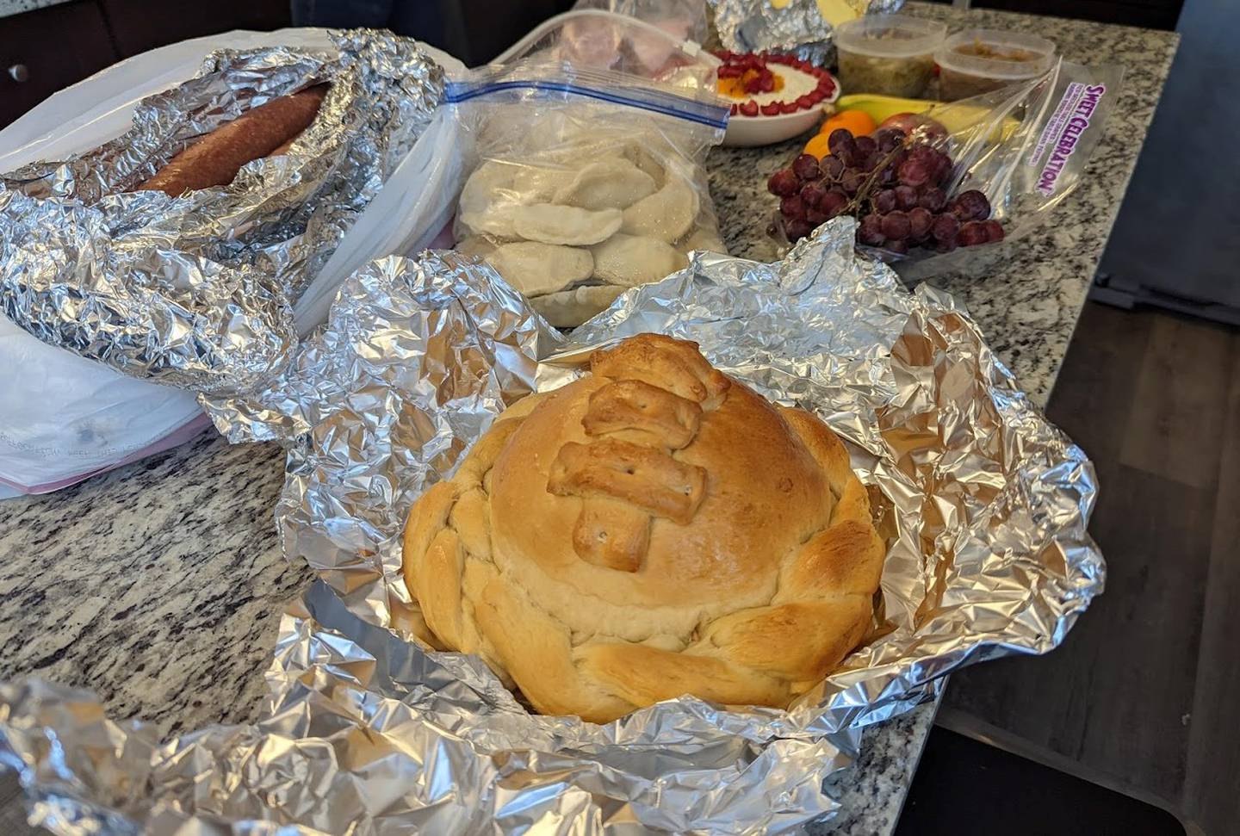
**Question:** Please report the distance between the lens and the clear plastic produce bag at <957, 171>.
[a] 34.2 inches [b] 65.8 inches
**Answer:** [a]

**Question:** How long is it, the clear plastic produce bag at <957, 171>?
[a] 24.2 inches [b] 5.1 inches [c] 11.1 inches [d] 2.3 inches
**Answer:** [c]

**Question:** is the braided bread crust thinner than 5 inches across
[a] No [b] Yes
**Answer:** [a]

**Question:** For the braided bread crust and the plastic bag of pierogi at <582, 182>, whose distance to the camera is larger?
[a] the braided bread crust [b] the plastic bag of pierogi
**Answer:** [b]

